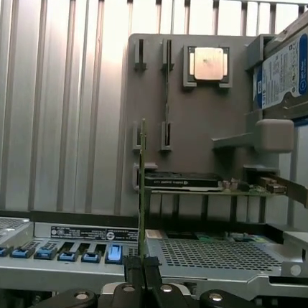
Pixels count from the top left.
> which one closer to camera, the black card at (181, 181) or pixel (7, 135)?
The black card at (181, 181)
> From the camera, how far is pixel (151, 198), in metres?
Approx. 0.387 metres
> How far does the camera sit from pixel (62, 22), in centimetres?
Approx. 38.3 centimetres
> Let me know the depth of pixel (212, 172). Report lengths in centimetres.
Approx. 38.9 centimetres
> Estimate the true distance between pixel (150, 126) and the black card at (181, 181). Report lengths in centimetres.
Approx. 10.3 centimetres
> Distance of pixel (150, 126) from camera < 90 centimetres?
Yes
